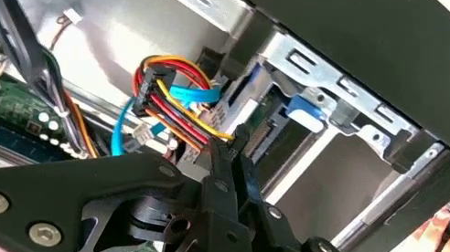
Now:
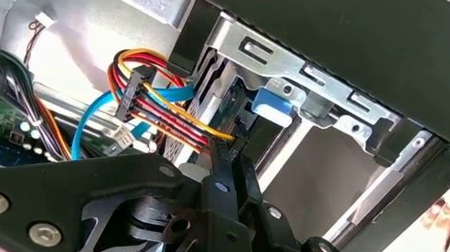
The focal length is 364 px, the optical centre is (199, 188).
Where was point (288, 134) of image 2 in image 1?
[314, 139]
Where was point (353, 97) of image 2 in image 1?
[380, 109]
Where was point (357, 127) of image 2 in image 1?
[377, 136]
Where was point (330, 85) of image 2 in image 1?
[361, 97]
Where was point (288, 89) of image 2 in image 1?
[321, 97]
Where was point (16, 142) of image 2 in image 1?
[32, 132]
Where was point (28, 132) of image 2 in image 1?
[46, 123]
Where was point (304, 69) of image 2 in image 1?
[340, 81]
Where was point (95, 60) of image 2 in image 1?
[116, 58]
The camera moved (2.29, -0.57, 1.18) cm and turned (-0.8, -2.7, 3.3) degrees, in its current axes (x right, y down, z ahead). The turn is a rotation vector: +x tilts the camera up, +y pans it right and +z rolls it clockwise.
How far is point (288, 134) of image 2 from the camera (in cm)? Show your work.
Match in image 1: (314, 139)
Lens distortion: small
With the camera's turn undone = (314, 139) rotated by (0.8, 2.7, -3.3) degrees = (330, 126)
Shift in x = 330 - 288 = 42 px
Pixels from centre = 330 - 199 = 131 px
Depth = (focal length * move right - pixels from centre * move ahead) / shift = (364 * 2.29 - 131 * 1.18) / 42 = (833.56 - 154.58) / 42 = 678.98 / 42 = 16.2 cm
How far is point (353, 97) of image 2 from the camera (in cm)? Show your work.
Match in image 1: (380, 109)
Lens distortion: small
With the camera's turn undone = (380, 109) rotated by (0.8, 2.7, -3.3) degrees = (397, 91)
Shift in x = 397 - 353 = 44 px
Pixels from centre = 397 - 199 = 198 px
Depth = (focal length * move right - pixels from centre * move ahead) / shift = (364 * 2.29 - 198 * 1.18) / 44 = (833.56 - 233.64) / 44 = 599.92 / 44 = 13.6 cm
